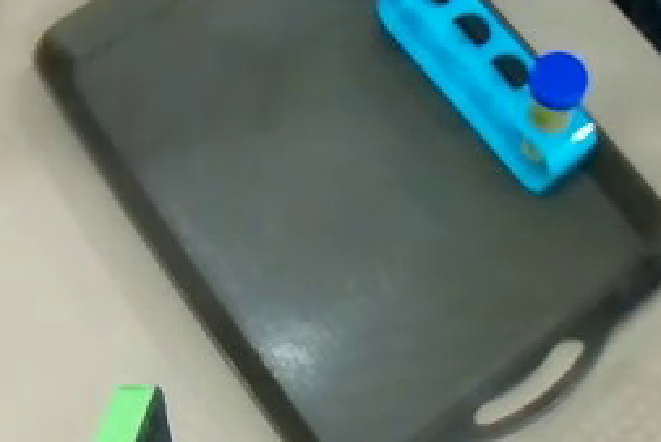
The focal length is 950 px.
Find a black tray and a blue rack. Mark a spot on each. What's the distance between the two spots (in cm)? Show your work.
Black tray: pixel (385, 283), depth ≈ 60.3 cm
Blue rack: pixel (429, 9), depth ≈ 61.6 cm
Gap across the image ≈ 17.9 cm
Depth gap = 61.6 - 60.3 = 1.3 cm
Straight-line distance = sqrt(gap across the image^2 + depth gap^2) = sqrt(17.9^2 + 1.3^2) = 17.9 cm
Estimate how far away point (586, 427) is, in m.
0.580
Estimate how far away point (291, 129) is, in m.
0.638
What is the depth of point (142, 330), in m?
0.583
